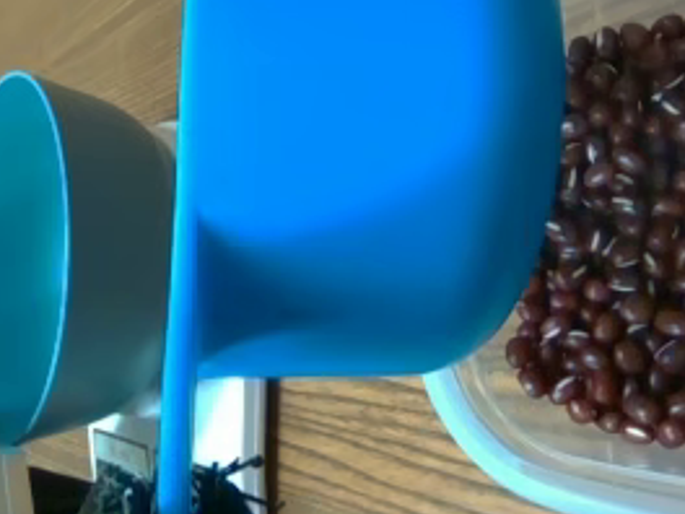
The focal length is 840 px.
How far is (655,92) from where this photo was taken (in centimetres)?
19.6

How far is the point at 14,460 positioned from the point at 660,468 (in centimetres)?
21.3

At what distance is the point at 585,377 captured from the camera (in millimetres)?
202

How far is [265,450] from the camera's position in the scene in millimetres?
369

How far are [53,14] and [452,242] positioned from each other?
583 millimetres

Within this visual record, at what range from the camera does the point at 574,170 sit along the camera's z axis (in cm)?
20.6

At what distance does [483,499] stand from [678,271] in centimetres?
11.8

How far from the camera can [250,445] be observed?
358 mm

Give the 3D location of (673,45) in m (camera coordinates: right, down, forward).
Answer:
(0.069, -0.046, 0.192)

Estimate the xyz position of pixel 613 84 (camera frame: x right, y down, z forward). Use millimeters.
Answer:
(59, -39, 201)

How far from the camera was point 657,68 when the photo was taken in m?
0.195

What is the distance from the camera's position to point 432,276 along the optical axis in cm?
10.6

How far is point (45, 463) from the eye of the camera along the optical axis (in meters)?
0.570

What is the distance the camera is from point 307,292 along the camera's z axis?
0.103 metres

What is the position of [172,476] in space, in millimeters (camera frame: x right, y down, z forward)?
(-16, 20, 78)

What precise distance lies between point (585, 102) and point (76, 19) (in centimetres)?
45.7
